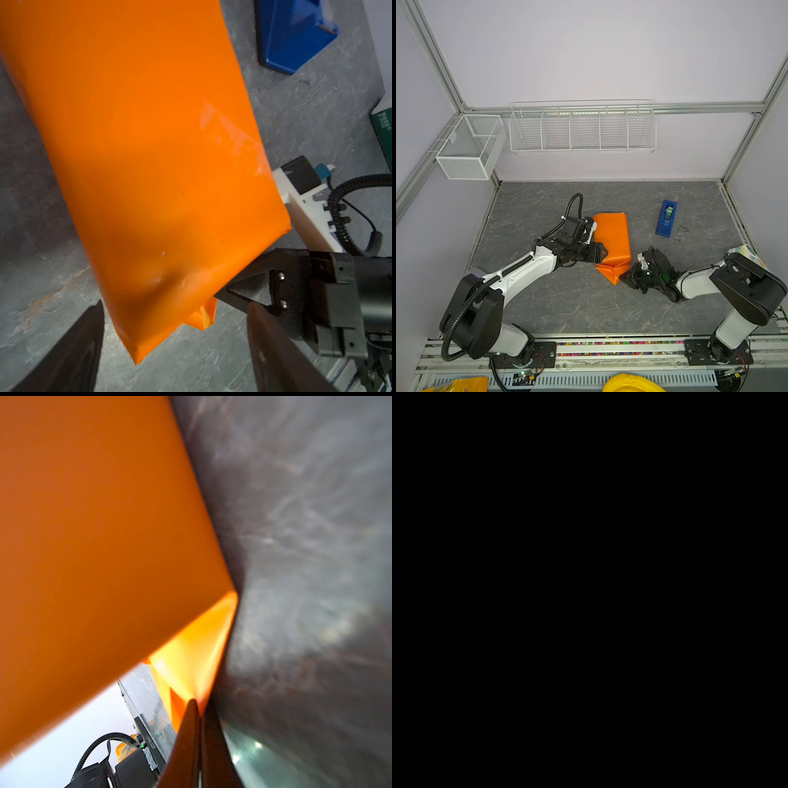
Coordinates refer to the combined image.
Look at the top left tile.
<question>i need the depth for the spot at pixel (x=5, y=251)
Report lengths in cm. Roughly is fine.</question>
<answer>14 centimeters</answer>
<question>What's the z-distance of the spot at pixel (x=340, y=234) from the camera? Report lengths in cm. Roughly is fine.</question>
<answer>22 centimeters</answer>
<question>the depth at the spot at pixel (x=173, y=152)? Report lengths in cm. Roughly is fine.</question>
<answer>12 centimeters</answer>
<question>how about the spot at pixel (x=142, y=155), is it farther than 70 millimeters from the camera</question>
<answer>yes</answer>
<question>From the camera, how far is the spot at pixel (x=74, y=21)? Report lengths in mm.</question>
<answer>100 millimeters</answer>
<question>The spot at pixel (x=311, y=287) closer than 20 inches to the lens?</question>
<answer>yes</answer>
